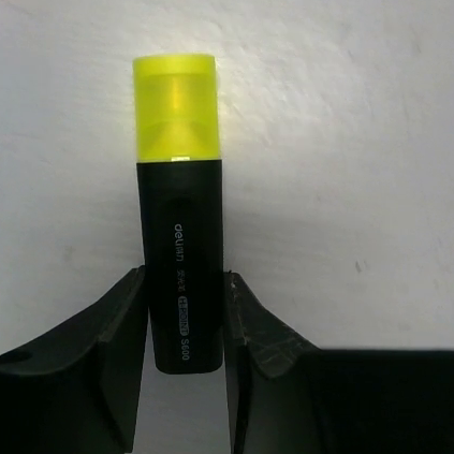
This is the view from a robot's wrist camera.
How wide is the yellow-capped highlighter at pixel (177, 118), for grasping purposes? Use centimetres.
2.5cm

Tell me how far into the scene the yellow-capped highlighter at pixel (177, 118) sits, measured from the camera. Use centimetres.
12.5cm

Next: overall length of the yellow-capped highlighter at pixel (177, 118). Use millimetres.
99mm

